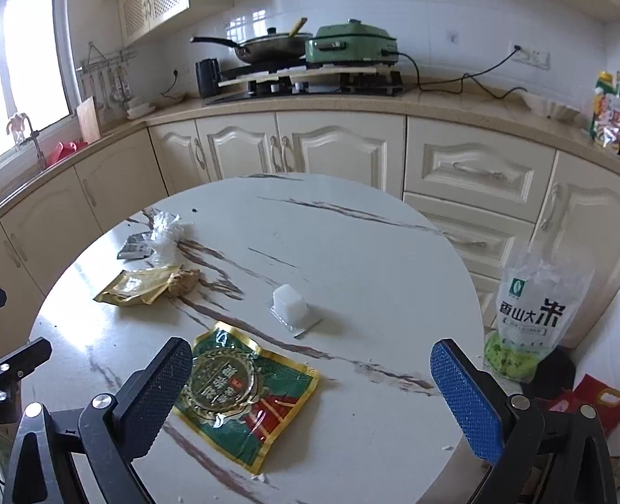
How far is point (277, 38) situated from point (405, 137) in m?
0.613

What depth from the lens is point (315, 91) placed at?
821 mm

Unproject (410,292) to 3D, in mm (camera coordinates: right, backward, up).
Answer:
(93, -253, -37)

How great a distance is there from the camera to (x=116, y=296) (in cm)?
26.0

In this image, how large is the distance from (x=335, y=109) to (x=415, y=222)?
0.510 m

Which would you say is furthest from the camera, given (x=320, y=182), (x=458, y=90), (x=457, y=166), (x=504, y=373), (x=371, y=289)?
(x=458, y=90)

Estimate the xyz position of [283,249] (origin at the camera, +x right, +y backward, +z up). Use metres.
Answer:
(-0.030, -0.322, 0.002)

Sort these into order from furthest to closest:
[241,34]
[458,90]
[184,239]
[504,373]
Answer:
[241,34], [458,90], [504,373], [184,239]

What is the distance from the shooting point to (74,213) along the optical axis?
36.33 inches

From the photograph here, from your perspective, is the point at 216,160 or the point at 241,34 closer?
the point at 216,160

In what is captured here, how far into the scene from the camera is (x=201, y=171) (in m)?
1.138

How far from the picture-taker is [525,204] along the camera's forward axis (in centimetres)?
58.0

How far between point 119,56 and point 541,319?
2468 mm

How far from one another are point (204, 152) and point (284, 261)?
37.50 inches

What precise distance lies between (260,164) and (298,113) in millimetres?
256

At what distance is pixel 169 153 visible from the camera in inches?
46.42

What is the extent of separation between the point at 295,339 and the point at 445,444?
0.143 m

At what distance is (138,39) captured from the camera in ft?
3.795

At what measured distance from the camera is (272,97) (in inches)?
32.99

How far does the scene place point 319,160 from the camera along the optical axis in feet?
2.757

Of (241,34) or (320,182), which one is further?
(241,34)

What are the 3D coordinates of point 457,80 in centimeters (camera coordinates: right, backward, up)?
(56.9, -85.6, 66.6)

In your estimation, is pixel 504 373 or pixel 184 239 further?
pixel 504 373
